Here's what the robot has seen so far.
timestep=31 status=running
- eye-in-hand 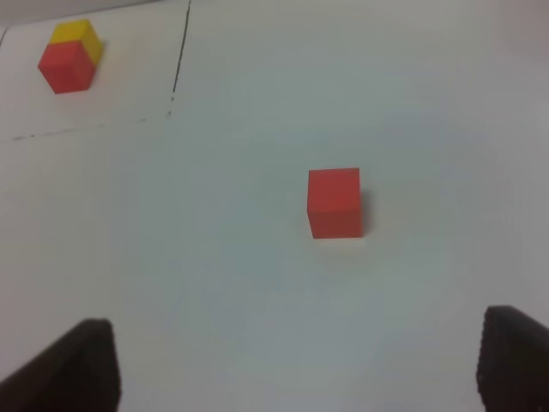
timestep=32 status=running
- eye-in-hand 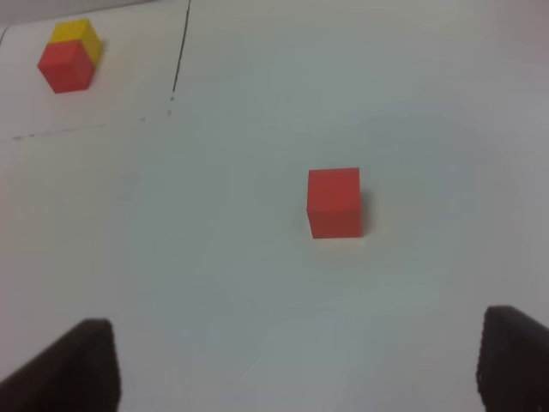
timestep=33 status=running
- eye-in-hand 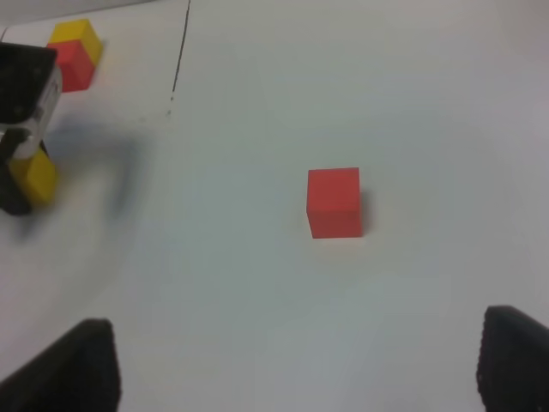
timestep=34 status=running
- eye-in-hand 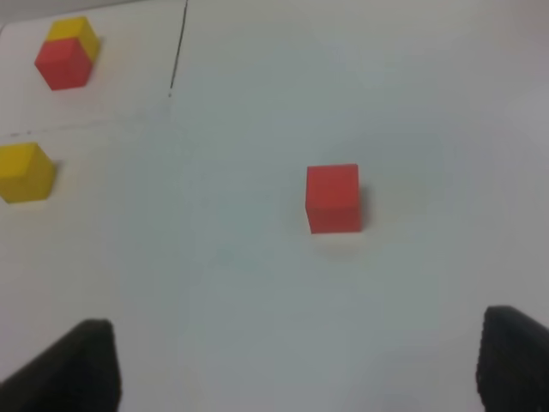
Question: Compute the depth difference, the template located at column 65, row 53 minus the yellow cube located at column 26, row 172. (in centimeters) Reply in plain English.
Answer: Along the optical axis, the template located at column 65, row 53 lies beyond the yellow cube located at column 26, row 172 by 9.9 cm.

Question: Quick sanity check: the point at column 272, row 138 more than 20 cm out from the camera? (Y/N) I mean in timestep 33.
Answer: Y

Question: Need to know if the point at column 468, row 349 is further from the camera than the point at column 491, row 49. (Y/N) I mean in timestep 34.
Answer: N

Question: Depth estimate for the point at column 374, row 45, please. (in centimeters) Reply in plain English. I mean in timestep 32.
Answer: Relative to the camera, the point at column 374, row 45 sits at a depth of 56.8 cm.

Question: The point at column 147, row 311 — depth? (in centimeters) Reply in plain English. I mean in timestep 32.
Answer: The scene depth at the point at column 147, row 311 is 40.9 cm.

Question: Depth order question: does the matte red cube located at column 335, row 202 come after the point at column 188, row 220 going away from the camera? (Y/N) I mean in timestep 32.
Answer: N

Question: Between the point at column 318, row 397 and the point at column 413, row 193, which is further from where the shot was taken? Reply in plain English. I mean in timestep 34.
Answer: As for the point at column 413, row 193 and the point at column 318, row 397, the farther away is the point at column 413, row 193.

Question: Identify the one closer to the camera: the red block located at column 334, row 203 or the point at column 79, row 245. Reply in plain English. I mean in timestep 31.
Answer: Measured from the camera, the closer of the red block located at column 334, row 203 and the point at column 79, row 245 is the red block located at column 334, row 203.

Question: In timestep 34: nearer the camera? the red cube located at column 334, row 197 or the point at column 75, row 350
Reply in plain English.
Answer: The red cube located at column 334, row 197 and the point at column 75, row 350 differ in depth, and the closer of them is the point at column 75, row 350.

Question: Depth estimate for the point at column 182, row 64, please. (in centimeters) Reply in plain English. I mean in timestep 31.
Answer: The point at column 182, row 64 is at a depth of 60.3 cm.

